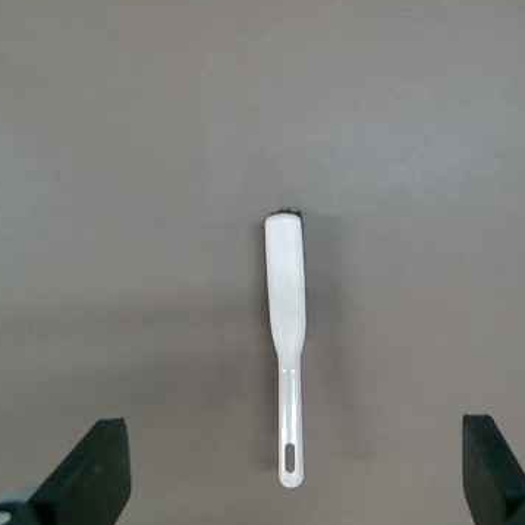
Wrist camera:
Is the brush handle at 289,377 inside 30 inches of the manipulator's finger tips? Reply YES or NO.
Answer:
YES.
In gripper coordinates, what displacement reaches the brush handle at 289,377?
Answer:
1.2 inches left, 6.2 inches down and 16.5 inches forward.
